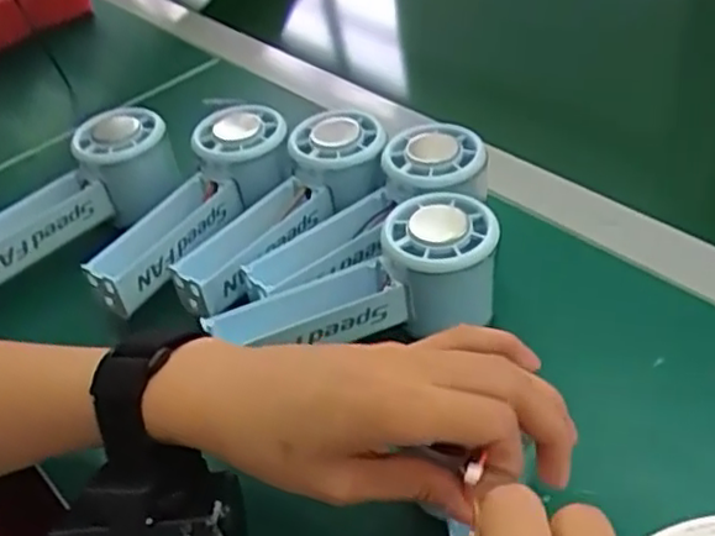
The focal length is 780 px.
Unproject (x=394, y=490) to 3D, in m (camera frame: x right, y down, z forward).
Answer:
(0.013, 0.078, 0.275)

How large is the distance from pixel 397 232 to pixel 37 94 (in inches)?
16.69

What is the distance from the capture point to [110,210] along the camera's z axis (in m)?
0.49

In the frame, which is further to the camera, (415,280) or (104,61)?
(104,61)

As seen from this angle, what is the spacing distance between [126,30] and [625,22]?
511 mm

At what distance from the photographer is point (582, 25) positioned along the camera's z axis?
34.72 inches

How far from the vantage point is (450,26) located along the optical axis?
41.72 inches

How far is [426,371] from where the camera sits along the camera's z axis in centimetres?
26.7

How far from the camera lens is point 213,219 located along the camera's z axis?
17.89 inches

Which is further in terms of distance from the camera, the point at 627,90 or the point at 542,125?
the point at 542,125

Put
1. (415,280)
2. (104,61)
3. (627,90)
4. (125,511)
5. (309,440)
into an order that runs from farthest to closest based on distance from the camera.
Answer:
(627,90), (104,61), (415,280), (125,511), (309,440)

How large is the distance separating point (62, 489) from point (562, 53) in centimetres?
79.8

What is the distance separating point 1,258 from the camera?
449 millimetres

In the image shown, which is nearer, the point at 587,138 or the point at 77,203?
the point at 77,203

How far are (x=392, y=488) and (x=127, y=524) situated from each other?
0.10 m

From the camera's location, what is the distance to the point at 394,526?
0.33 m

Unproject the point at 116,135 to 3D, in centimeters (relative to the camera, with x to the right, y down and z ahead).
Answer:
(-14.8, -8.2, 48.3)

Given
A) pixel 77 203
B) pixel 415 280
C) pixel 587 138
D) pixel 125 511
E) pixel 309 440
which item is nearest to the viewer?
pixel 309 440

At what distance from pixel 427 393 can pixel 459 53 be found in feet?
2.97

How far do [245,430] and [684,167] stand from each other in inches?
34.46

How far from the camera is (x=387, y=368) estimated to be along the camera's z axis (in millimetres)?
260

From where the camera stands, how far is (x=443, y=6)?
1029 mm

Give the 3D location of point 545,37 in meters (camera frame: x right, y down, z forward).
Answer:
(0.229, -0.281, 0.949)
